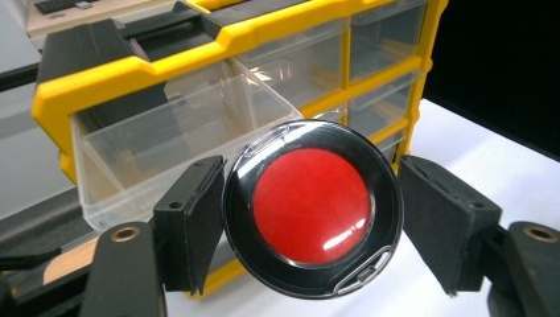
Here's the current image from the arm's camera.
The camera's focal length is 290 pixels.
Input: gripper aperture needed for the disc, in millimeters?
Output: 50
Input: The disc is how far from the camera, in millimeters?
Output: 79
